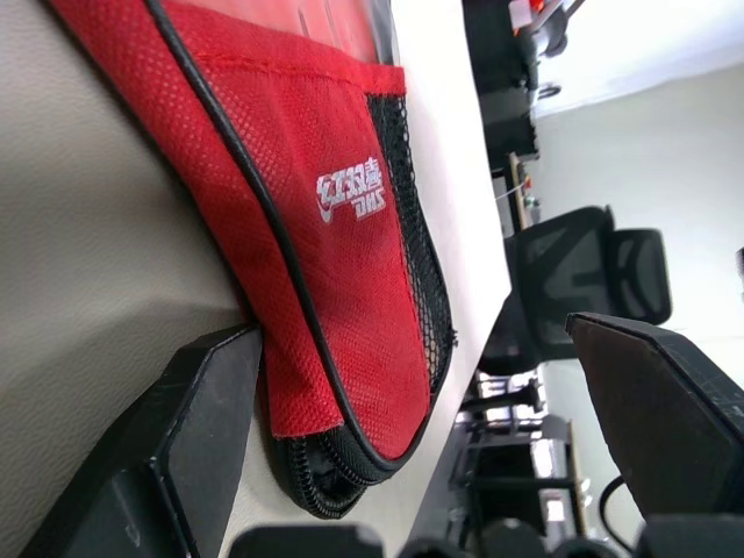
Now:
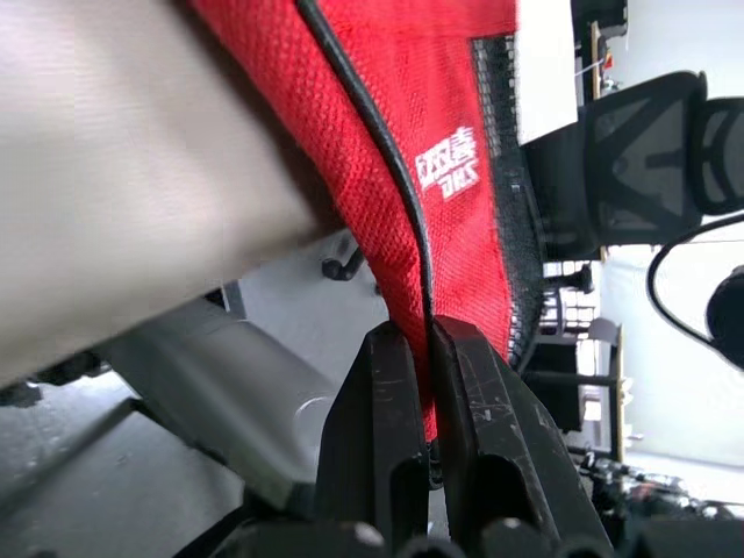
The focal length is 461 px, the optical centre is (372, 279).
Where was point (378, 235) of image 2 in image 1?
moved
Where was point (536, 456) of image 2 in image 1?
on the gripper
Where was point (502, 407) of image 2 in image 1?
on the gripper
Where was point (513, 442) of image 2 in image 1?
on the gripper
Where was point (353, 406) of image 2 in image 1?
on the gripper
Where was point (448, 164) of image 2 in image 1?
moved
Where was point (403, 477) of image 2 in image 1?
on the gripper
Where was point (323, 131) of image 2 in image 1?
moved
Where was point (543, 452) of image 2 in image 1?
on the gripper
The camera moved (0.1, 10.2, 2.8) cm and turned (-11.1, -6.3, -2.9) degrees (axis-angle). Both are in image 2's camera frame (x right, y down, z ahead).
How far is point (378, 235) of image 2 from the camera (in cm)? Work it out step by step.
In image 1: it moved, so can't triangulate
Depth by eye ≈ 8.4 cm
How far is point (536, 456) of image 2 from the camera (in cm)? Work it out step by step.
In image 1: it moves with the camera, so can't triangulate
Depth by eye ≈ 6.2 cm
